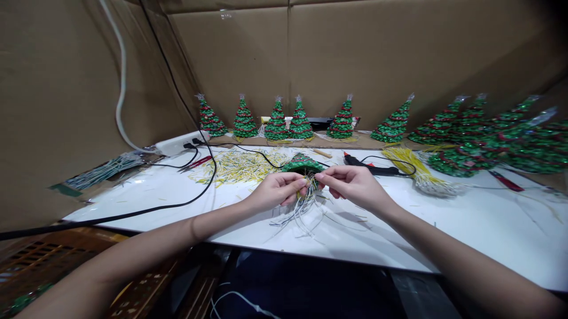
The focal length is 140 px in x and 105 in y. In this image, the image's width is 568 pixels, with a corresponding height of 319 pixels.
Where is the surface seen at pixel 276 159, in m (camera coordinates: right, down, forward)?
(-0.019, -0.005, 0.436)

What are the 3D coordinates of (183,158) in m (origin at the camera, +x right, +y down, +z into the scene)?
(-0.326, -0.010, 0.459)

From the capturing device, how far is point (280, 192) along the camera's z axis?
219mm

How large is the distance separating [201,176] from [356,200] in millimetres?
368

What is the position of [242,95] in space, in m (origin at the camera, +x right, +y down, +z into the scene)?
(-0.138, -0.302, 0.484)

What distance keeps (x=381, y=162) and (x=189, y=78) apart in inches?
29.66

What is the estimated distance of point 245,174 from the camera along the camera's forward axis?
368 millimetres

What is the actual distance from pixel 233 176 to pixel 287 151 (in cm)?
21.3

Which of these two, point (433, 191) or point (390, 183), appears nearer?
point (433, 191)

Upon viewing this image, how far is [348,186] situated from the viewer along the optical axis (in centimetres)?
19.2

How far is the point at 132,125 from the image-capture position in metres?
0.363

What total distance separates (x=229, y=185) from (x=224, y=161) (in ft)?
0.414

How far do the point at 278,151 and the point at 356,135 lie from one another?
1.101 ft

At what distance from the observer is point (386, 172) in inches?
14.22

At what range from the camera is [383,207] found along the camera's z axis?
17.7cm

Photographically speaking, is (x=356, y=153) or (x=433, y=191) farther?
(x=356, y=153)

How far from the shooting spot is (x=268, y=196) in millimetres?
213

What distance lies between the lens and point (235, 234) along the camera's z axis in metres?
0.237

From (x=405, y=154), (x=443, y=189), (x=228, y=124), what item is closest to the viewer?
(x=443, y=189)

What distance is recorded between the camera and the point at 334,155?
45.9 cm

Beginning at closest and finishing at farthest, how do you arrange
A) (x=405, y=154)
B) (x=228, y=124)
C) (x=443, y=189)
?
(x=443, y=189), (x=405, y=154), (x=228, y=124)

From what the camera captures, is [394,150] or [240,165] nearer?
[240,165]

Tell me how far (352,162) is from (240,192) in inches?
12.20
